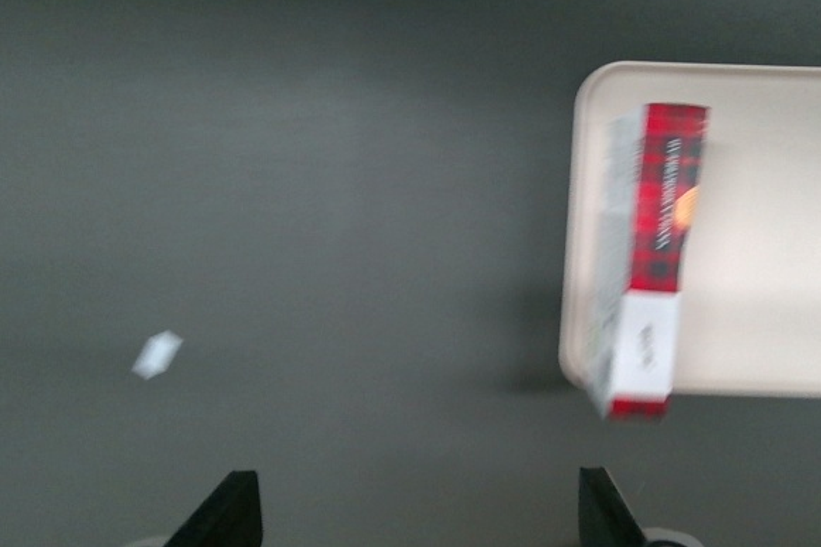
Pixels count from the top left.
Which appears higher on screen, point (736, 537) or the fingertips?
the fingertips

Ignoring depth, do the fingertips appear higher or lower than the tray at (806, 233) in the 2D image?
lower

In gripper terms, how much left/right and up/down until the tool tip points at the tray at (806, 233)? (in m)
right by 0.299 and up by 0.056

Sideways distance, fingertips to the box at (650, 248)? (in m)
right by 0.123

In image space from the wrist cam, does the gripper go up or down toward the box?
up

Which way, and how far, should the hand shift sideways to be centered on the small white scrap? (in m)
left by 0.245

